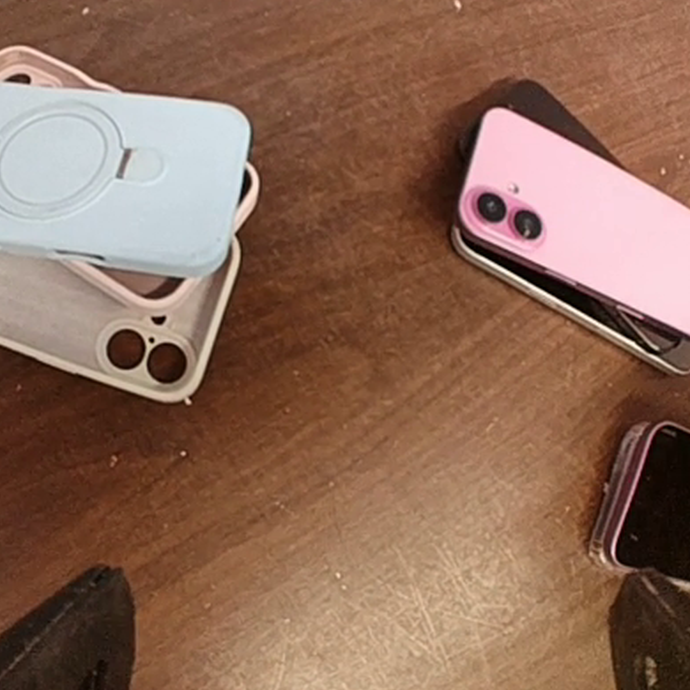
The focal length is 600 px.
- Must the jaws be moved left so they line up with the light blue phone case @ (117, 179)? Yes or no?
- yes
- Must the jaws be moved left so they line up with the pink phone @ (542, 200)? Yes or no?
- no
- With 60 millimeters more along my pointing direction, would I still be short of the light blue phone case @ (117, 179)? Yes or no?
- yes
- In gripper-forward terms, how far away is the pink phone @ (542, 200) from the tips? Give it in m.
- 0.189 meters
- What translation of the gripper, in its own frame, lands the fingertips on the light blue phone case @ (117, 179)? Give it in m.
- left by 0.094 meters, up by 0.045 meters and forward by 0.139 meters
